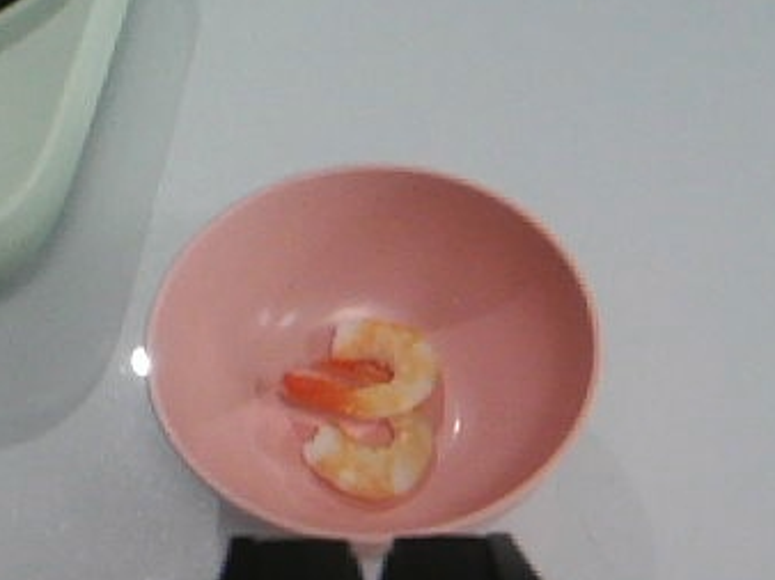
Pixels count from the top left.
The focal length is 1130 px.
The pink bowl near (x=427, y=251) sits 15.0 inches from the camera.
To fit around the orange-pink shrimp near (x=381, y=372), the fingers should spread 1.7 inches.
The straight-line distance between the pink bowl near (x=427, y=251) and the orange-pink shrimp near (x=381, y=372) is 1.7 inches.
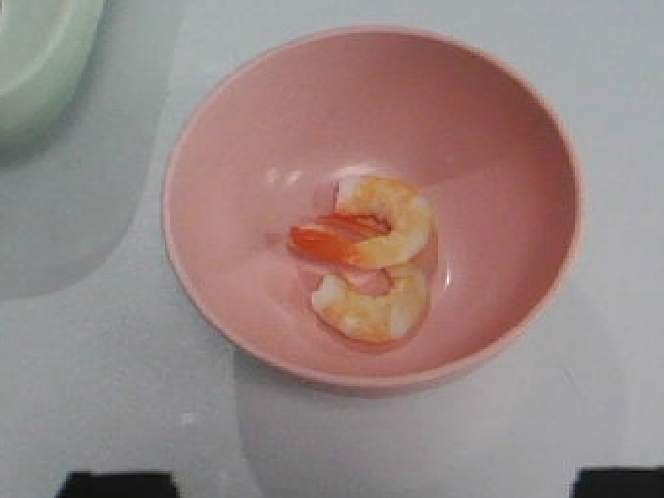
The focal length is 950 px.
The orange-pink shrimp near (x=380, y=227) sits 13.8 inches from the camera.
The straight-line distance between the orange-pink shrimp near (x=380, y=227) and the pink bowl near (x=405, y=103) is 1.8 inches.
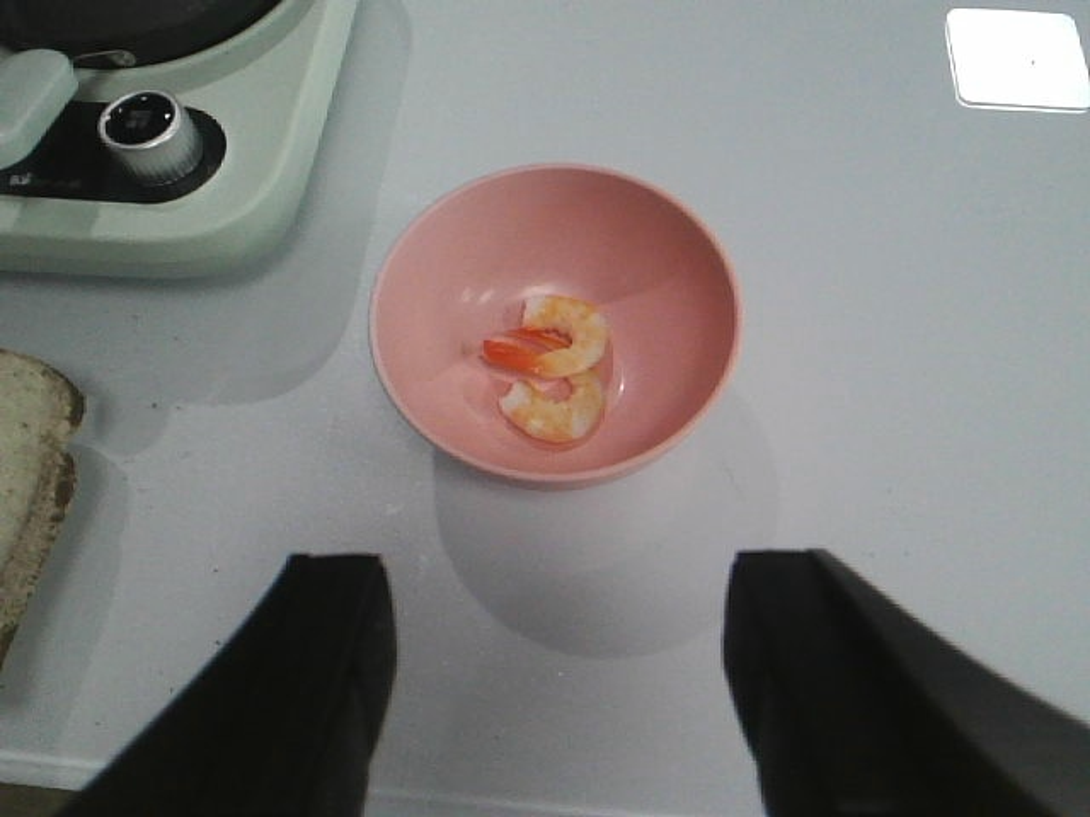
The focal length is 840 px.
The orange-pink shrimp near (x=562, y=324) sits 13.8 inches from the camera.
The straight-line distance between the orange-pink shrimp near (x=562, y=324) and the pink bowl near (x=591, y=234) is 1.5 inches.
